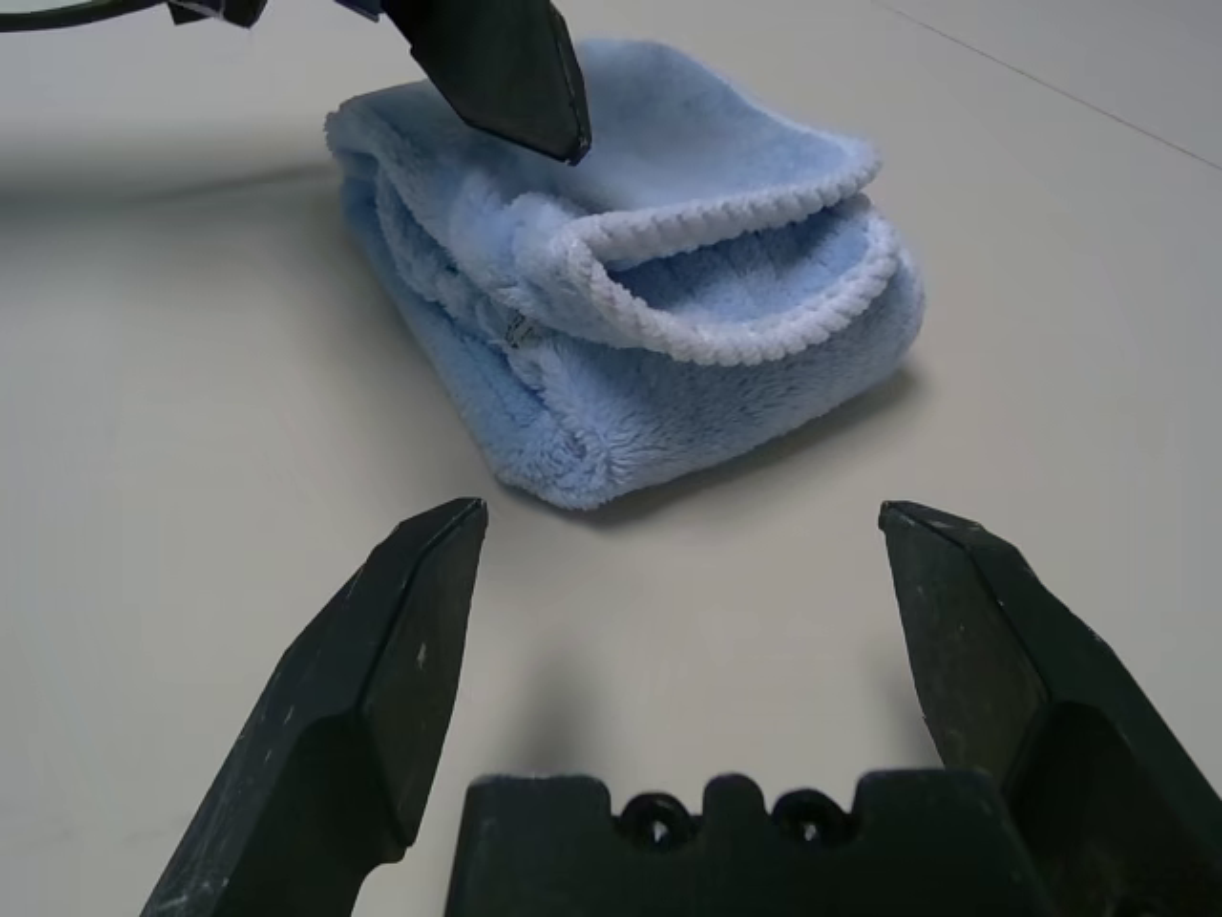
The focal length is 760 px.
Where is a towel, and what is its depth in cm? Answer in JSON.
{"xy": [631, 344], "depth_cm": 15.9}
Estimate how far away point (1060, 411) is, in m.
0.24
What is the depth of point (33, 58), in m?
0.35
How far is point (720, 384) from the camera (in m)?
0.18
